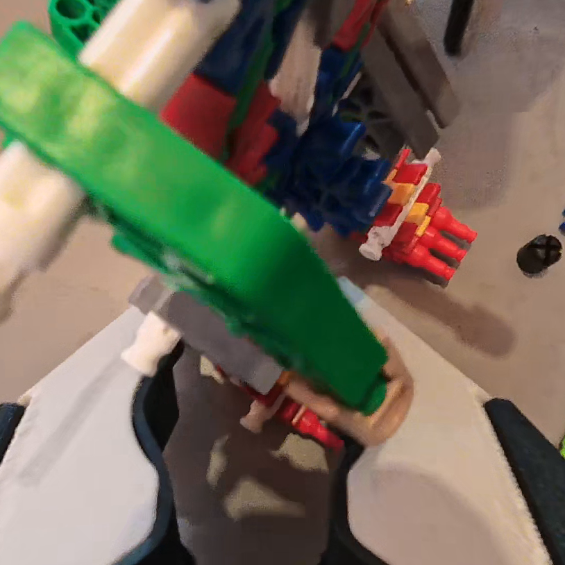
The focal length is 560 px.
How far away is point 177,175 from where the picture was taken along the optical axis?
4.9 centimetres

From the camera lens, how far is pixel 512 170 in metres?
0.171

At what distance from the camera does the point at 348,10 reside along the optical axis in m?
0.084

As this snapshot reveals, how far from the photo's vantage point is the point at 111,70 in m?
0.052

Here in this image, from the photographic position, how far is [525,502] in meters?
0.074

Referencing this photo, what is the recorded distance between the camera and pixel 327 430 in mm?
141

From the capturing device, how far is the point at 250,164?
9.1cm

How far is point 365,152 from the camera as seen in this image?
0.114 metres

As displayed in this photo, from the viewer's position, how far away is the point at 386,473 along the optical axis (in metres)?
0.078
